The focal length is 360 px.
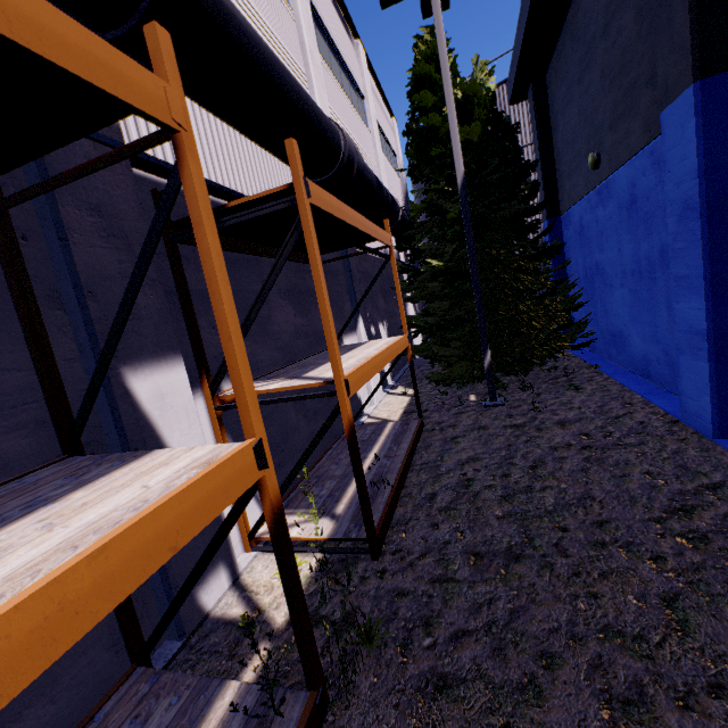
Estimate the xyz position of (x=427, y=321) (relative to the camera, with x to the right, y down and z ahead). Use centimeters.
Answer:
(204, -138, 1173)

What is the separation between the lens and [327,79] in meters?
11.7

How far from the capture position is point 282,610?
154 inches

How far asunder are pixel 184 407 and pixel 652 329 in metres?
9.40

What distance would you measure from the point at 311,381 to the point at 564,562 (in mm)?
3374

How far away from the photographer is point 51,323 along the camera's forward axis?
3.13 metres

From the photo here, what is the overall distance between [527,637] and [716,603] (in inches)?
63.5

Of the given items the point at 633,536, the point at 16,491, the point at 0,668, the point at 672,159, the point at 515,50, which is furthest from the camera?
the point at 515,50

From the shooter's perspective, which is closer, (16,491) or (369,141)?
(16,491)

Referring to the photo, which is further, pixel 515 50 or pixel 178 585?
pixel 515 50

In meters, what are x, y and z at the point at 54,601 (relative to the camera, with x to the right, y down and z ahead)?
(-1.07, 0.82, 1.26)

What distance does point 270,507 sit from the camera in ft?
8.32

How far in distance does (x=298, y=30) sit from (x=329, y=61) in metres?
3.40

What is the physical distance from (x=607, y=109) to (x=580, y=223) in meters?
3.74

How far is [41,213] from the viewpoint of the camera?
3.12 m

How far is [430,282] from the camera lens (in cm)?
1302

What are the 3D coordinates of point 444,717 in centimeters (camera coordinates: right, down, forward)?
(58, 255, 262)

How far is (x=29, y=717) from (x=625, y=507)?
5969 mm

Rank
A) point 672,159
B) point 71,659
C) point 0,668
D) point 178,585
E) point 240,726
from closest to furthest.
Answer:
point 0,668 < point 240,726 < point 71,659 < point 178,585 < point 672,159

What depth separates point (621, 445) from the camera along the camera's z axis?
236 inches

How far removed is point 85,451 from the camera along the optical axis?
3246 millimetres

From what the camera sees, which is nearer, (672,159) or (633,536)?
(633,536)

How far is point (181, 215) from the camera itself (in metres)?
4.76
